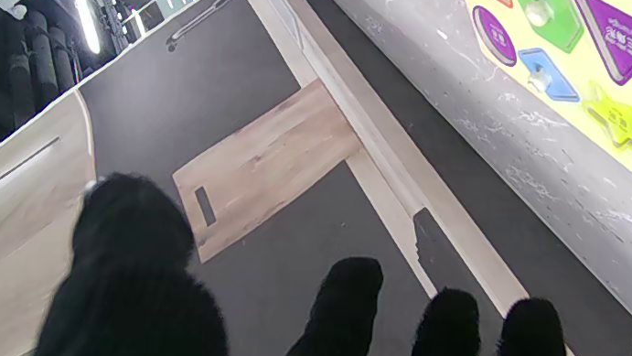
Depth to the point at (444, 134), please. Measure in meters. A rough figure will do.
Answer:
The point at (444, 134) sits about 0.69m away.
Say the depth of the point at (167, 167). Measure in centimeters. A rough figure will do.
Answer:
It's 92cm away.
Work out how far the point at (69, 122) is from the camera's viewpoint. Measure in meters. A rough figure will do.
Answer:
Maybe 1.15m.
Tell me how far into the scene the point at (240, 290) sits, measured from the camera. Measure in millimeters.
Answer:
Around 718mm.
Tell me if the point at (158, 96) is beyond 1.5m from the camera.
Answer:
No
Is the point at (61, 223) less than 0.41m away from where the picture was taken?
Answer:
No
